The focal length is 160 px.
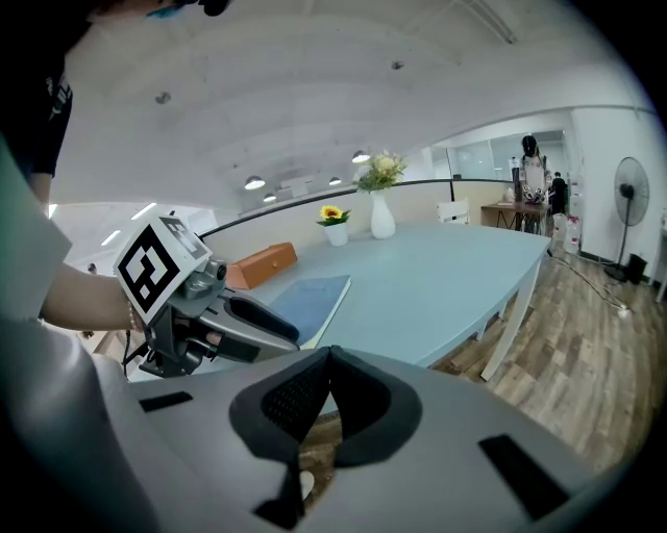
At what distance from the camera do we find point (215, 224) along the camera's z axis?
4.223 metres

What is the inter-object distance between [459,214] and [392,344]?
121.3 cm

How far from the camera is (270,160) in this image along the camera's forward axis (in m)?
3.817

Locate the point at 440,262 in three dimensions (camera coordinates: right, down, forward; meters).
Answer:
(0.241, -0.017, 0.313)

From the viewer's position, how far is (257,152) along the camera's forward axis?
332.2cm

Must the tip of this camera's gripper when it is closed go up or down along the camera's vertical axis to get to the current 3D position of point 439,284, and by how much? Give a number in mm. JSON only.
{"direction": "up", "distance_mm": 28}

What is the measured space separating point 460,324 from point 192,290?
285 millimetres

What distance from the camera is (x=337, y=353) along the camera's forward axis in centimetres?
9.5

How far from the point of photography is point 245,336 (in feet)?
0.387

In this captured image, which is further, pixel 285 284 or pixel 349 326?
pixel 285 284

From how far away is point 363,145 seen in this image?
4457 mm

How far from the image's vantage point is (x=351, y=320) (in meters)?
0.222

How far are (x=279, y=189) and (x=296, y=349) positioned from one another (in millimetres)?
6233

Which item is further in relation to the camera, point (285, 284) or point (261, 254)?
point (261, 254)

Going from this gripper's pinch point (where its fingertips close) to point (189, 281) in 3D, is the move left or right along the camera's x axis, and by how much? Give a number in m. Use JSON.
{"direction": "left", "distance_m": 0.120}

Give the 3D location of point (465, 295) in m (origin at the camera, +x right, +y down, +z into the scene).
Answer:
(0.201, 0.038, 0.197)

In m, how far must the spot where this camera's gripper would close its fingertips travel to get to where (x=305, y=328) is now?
0.120

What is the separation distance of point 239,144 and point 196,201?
1742mm

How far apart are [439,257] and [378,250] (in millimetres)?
196

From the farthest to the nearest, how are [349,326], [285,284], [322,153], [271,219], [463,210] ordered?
1. [322,153]
2. [463,210]
3. [271,219]
4. [285,284]
5. [349,326]

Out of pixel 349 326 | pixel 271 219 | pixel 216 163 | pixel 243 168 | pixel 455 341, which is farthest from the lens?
pixel 243 168

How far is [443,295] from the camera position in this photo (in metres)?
0.214

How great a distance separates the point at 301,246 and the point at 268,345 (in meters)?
0.771

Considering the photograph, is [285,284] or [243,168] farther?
[243,168]

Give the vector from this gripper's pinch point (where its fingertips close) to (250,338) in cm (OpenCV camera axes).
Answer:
(-6.4, 0.6, 1.3)

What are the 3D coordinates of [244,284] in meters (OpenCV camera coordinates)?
(-0.270, 0.044, 0.443)

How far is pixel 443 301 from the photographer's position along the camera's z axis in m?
0.202
